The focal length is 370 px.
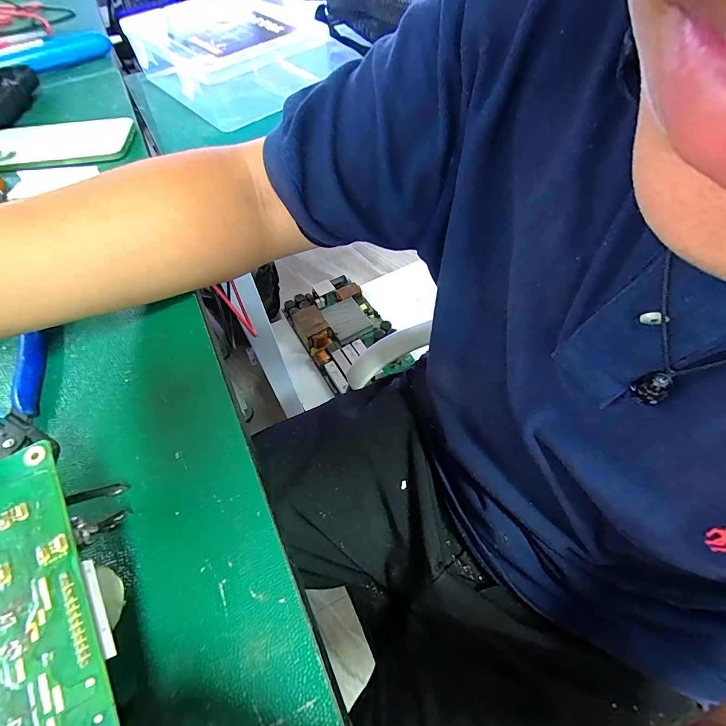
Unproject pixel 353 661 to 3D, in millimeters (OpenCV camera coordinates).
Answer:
(-20, 610, 746)

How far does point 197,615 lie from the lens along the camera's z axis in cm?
16.9

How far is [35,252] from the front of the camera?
191 millimetres

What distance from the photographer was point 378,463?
392 mm

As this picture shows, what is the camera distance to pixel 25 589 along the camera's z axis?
122 millimetres

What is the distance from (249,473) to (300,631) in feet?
0.258

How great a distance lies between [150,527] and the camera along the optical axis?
189mm

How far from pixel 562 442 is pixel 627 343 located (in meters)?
0.094

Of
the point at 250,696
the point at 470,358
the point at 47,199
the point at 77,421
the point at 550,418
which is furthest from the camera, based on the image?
the point at 470,358

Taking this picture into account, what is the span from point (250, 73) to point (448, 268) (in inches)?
13.09

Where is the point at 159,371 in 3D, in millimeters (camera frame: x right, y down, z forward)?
(-135, 5, 242)

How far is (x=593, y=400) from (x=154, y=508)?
0.258 metres

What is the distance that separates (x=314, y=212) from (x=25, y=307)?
176 mm

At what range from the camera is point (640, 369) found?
18.8 centimetres

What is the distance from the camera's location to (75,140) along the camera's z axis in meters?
0.421

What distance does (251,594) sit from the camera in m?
0.172

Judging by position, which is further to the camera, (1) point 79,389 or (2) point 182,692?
(1) point 79,389

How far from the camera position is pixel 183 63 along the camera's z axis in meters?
0.378

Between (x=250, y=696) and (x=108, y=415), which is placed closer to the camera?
(x=250, y=696)

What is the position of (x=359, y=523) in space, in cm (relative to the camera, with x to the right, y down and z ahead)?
(-0.3, 17.0, 38.8)

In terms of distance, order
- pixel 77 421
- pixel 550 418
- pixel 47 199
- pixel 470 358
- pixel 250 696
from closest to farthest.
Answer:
1. pixel 250 696
2. pixel 47 199
3. pixel 77 421
4. pixel 550 418
5. pixel 470 358

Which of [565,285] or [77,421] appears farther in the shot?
[77,421]

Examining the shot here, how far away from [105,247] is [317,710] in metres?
0.252
